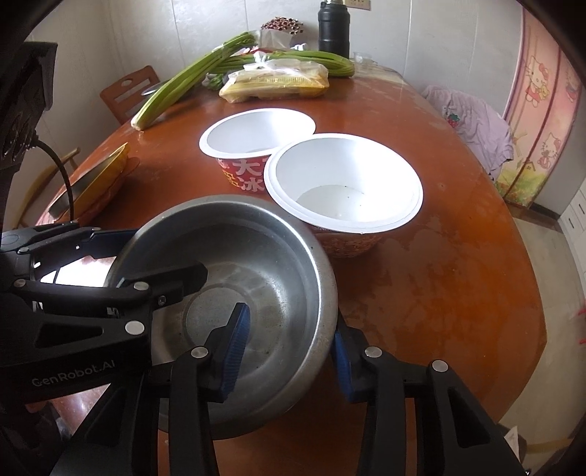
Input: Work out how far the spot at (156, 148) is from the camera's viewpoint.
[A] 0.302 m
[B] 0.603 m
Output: A
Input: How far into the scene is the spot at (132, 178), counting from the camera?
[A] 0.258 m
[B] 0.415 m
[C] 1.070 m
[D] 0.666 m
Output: A
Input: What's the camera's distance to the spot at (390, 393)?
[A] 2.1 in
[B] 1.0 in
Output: A
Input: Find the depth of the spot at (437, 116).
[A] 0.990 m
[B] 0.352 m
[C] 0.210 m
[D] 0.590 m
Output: B
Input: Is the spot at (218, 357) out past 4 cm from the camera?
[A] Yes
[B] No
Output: A
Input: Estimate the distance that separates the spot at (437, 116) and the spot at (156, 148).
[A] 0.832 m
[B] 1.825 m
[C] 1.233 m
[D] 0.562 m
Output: D
